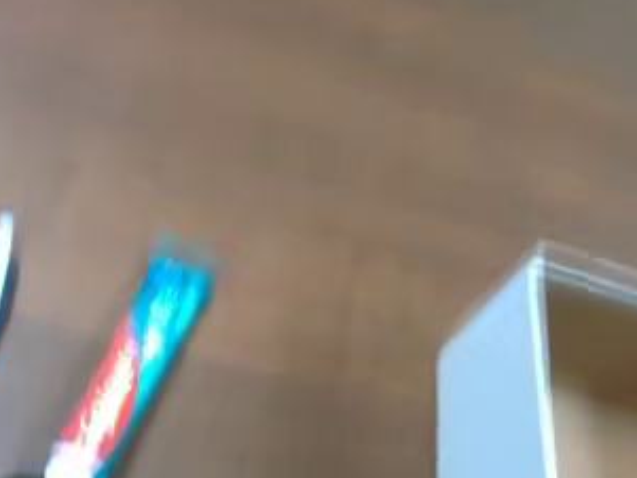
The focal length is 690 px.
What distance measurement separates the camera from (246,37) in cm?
50.6

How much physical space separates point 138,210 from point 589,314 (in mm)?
245

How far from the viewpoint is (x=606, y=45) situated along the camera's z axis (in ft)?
1.961

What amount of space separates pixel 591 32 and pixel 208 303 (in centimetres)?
43.1

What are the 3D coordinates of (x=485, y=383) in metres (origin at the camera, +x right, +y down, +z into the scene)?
(0.080, 0.069, 0.318)

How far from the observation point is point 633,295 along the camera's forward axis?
324mm

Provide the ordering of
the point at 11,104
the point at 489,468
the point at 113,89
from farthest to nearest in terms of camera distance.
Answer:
the point at 113,89 → the point at 11,104 → the point at 489,468

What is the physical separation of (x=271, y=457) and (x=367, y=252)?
0.475 ft

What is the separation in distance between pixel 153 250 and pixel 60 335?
0.221 feet

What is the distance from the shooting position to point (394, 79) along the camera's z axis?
535 mm

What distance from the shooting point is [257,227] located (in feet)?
1.330

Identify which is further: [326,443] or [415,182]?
[415,182]

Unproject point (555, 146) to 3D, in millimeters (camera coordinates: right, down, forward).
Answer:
(195, -76, 553)

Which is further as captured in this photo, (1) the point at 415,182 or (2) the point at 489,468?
(1) the point at 415,182

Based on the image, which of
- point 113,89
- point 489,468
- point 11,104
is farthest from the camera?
point 113,89

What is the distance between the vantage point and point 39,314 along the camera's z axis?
0.334 meters

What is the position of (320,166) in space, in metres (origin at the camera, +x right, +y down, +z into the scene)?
(0.002, -0.047, 0.452)

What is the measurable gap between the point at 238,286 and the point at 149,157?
0.098m

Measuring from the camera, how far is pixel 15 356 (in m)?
0.319

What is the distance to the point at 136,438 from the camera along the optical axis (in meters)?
0.312

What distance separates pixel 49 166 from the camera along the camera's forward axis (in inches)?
15.26

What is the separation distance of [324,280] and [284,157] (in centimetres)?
9.3

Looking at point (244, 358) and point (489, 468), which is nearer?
point (489, 468)
